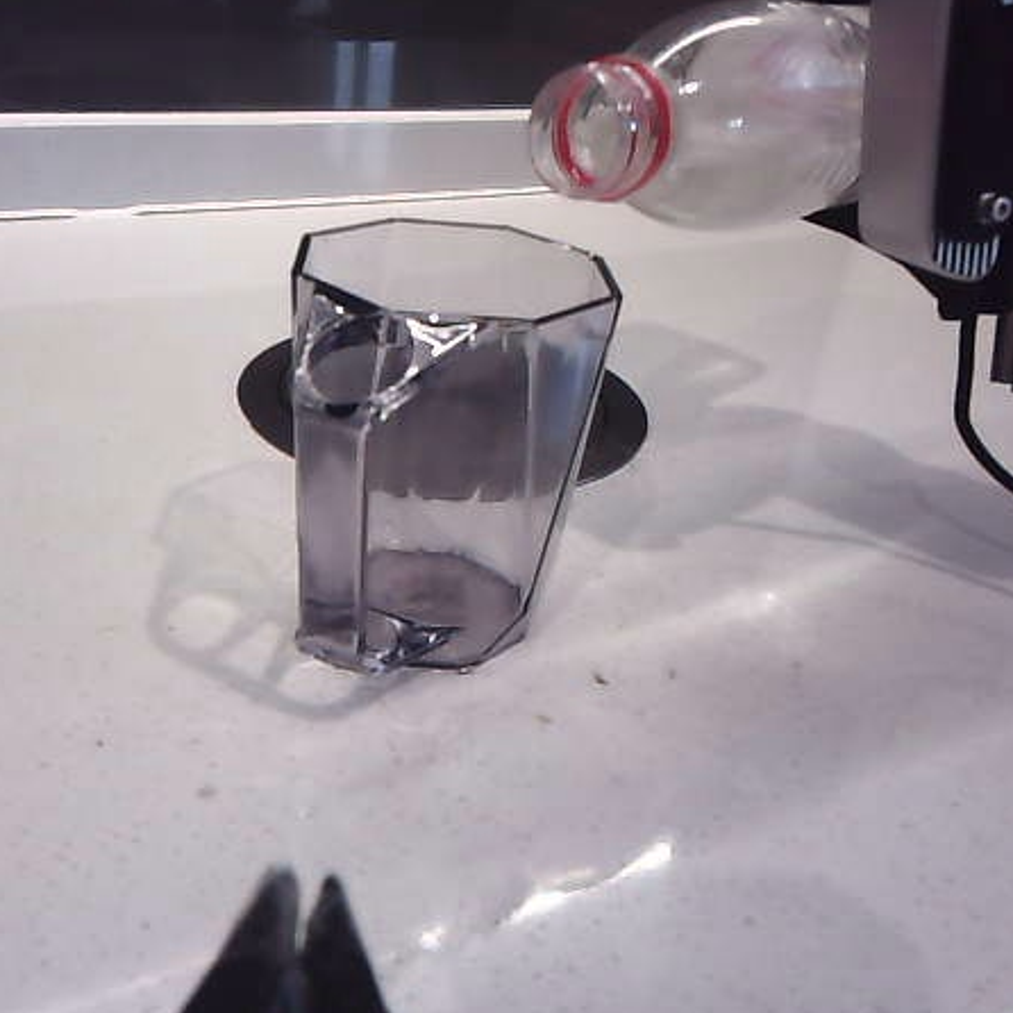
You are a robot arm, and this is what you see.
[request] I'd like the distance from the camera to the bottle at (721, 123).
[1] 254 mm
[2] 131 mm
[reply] 1
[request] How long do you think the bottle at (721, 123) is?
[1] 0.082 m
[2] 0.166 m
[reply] 1
